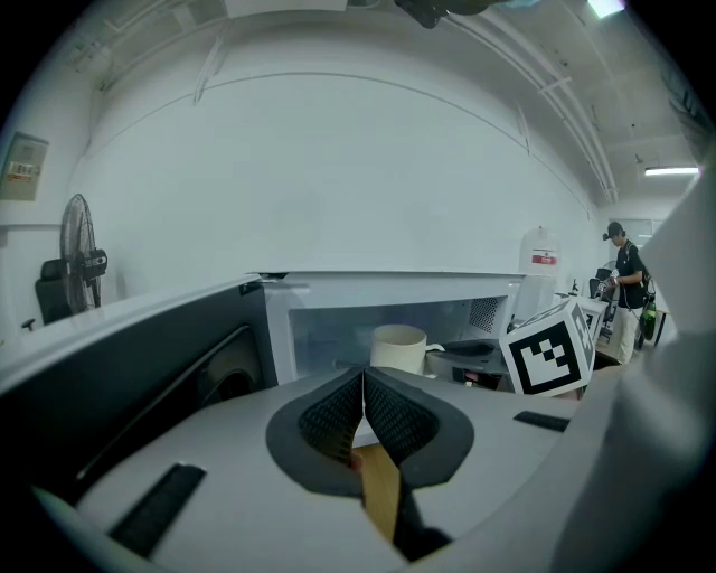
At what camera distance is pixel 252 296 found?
90mm

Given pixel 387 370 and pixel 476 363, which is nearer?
pixel 387 370

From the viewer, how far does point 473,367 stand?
0.16m

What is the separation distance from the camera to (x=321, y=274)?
4.98 inches

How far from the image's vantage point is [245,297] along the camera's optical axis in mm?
82

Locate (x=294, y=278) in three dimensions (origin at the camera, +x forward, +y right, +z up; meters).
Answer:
(0.122, -0.049, 0.006)

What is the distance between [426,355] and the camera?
22.7 cm

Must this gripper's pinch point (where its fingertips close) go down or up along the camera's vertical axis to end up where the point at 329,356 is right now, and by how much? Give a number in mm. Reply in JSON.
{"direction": "down", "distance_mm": 99}

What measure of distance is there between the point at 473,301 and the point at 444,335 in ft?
0.33

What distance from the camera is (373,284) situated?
0.14m

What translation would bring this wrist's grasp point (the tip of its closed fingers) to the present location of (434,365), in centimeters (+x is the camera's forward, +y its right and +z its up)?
(10.3, 9.6, -5.8)

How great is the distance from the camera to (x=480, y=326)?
24.0 cm

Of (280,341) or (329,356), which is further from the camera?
(329,356)

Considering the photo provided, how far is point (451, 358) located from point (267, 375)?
204 mm

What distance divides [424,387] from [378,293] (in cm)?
8.3

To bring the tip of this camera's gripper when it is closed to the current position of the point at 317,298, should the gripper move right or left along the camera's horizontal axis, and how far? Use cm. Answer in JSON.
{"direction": "left", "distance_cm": 4.2}

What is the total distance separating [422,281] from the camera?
149mm

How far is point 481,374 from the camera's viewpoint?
0.495 ft

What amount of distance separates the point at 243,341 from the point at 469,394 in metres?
0.12

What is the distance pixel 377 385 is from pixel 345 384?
19 mm

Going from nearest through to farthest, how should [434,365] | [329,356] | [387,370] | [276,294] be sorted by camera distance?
1. [387,370]
2. [276,294]
3. [434,365]
4. [329,356]

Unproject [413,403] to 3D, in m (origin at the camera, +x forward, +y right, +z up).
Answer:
(0.064, 0.024, -0.052)

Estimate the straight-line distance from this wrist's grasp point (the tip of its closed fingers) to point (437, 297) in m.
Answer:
0.10

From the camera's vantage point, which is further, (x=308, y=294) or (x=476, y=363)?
(x=476, y=363)

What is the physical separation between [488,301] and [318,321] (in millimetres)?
347

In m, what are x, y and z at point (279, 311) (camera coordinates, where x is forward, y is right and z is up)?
(0.124, -0.064, -0.020)

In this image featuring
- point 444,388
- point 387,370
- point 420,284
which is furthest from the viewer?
point 420,284
